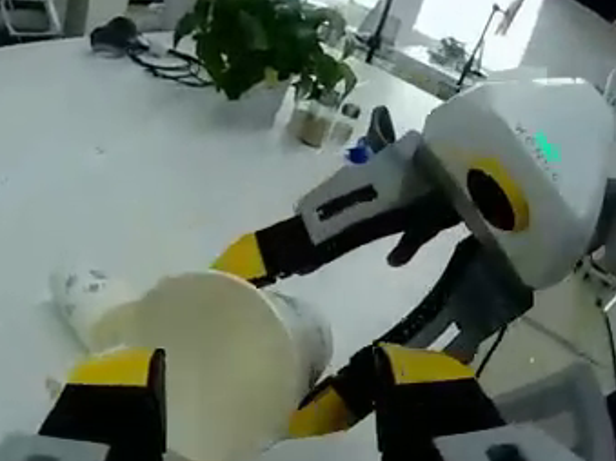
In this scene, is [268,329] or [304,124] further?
[304,124]

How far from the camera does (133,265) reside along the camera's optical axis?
1.316 ft

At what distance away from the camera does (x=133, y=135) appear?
600mm

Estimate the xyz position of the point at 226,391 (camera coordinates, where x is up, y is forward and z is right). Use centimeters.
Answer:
(-6.2, 13.5, -2.9)

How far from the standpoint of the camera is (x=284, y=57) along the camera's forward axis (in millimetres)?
673

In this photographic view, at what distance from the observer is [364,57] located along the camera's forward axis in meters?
2.12

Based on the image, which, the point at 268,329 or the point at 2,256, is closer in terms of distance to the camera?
the point at 268,329

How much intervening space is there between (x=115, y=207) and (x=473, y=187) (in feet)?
1.49

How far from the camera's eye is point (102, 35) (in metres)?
0.80

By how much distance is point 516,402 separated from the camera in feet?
1.10

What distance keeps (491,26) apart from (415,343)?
3299 millimetres

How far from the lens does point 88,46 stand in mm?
851

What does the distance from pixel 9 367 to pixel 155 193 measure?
0.32 metres

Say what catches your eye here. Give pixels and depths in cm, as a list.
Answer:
- potted plant (260, 37): 62.5 cm

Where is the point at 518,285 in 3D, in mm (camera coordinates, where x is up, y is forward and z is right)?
(-26, 141, 87)

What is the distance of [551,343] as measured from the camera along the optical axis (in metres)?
1.90

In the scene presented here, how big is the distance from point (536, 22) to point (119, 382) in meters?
5.99

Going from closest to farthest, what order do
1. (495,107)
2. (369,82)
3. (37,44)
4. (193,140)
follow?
1. (495,107)
2. (193,140)
3. (37,44)
4. (369,82)
